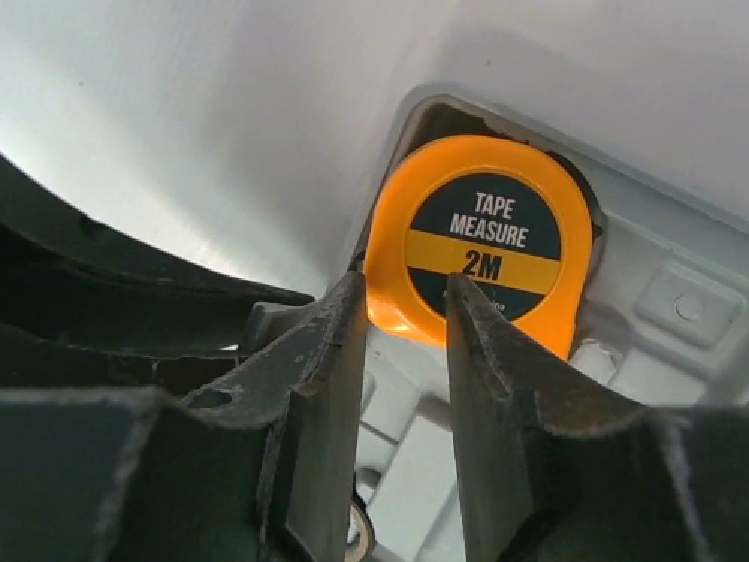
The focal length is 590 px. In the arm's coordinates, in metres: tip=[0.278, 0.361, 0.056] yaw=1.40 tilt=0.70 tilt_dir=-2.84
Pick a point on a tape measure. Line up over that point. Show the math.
Tape measure: at (482, 208)
Where the gripper would land: (411, 275)
Error right in the image ≈ 0.016 m
Error up in the image ≈ 0.018 m
Image right, in the arm's axes = (cos(yaw), sin(yaw)) = (cos(1.40), sin(1.40)) = (0.170, 0.985)
Image up, in the arm's axes = (-sin(yaw), cos(yaw)) = (-0.985, 0.170)
Move = error right * image right + error up * image up = 0.016 * (0.170, 0.985) + 0.018 * (-0.985, 0.170) = (-0.015, 0.019) m
New position = tip + move = (0.278, 0.361) + (-0.015, 0.019) = (0.263, 0.380) m
Length of the move = sqrt((-0.015)^2 + 0.019^2) = 0.024 m
Lined up before moving (within 0.02 m)? 0.024 >= 0.02, so no
